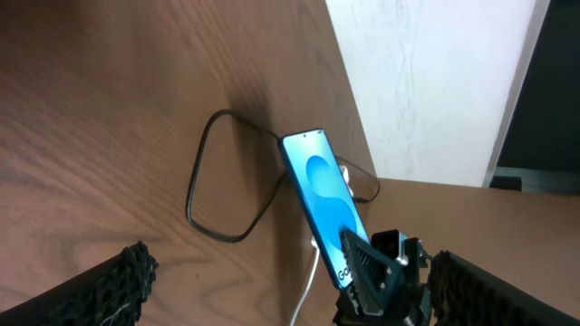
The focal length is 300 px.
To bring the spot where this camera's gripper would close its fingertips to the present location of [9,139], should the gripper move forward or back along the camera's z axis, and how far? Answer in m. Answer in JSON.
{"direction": "forward", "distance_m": 0.100}

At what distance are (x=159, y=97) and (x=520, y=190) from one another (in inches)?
42.99

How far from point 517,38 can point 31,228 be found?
748 mm

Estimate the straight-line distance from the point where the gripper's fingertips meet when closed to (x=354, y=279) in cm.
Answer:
21.2

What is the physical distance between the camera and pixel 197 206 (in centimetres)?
34.8

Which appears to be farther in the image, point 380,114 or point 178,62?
point 380,114

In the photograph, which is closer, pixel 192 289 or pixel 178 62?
pixel 178 62

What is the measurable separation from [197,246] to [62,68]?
0.749ft

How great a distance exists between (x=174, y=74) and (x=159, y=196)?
12.6 cm

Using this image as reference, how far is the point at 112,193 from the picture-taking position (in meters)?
0.259

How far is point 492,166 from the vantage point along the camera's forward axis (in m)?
0.890

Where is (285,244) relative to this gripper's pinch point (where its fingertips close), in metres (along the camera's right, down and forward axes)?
(-0.010, 0.118, 0.461)

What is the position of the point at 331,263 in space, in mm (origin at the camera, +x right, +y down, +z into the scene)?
(37, 94, 276)

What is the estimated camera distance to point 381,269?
302 millimetres

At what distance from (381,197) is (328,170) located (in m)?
0.856

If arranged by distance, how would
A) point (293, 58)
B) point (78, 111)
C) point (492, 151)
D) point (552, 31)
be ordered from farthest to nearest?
point (492, 151) > point (552, 31) > point (293, 58) > point (78, 111)

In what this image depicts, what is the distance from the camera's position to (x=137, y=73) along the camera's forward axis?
266 millimetres

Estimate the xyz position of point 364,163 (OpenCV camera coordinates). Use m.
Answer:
(0.243, -0.001, 0.985)

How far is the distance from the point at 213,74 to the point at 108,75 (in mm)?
124

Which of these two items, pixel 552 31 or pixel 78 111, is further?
pixel 552 31

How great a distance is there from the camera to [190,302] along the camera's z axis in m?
0.357

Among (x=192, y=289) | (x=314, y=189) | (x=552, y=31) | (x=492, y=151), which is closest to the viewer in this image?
(x=314, y=189)

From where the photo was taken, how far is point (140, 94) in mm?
272

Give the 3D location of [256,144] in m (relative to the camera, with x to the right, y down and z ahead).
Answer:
(-0.053, -0.029, 0.436)

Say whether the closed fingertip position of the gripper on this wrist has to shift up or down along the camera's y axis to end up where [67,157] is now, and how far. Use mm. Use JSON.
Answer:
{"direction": "up", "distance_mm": 39}

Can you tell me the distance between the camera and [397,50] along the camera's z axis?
63.7 cm

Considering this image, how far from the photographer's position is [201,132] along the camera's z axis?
34.3cm
